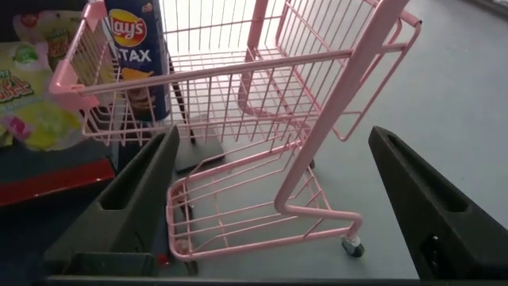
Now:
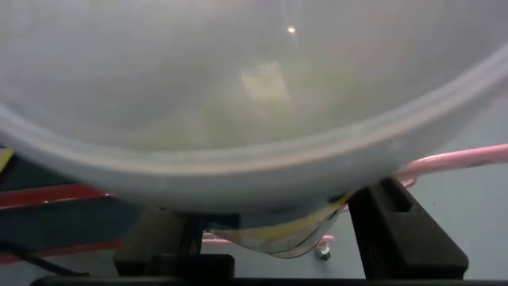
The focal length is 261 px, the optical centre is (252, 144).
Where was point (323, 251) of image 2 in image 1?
[353, 243]
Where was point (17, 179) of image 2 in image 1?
out of view
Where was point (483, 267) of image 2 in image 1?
out of view
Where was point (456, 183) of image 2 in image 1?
[477, 153]
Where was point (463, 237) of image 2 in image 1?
out of view
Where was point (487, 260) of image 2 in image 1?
out of view
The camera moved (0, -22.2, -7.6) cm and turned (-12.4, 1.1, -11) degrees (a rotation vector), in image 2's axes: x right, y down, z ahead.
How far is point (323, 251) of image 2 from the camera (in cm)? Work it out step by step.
Same point in image 1: (353, 243)
Lens distortion: small
Corrected for the turn = (353, 243) rotated by (12.4, -1.1, 11) degrees = (327, 198)
Parallax in y = 198 - 251 = -53 px
Pixels from centre = 198 - 144 = 54 px
Depth = (focal length * move down - pixels from centre * move ahead) / parallax = (261 * (-22.2) - 54 * (-7.6)) / (-53) = (-5794.2 - (-410.4)) / (-53) = -5383.8 / (-53) = 101.6 cm
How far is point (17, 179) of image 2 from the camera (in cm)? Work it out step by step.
Same point in image 1: out of view, so can't triangulate
Estimated depth ≈ 55.5 cm
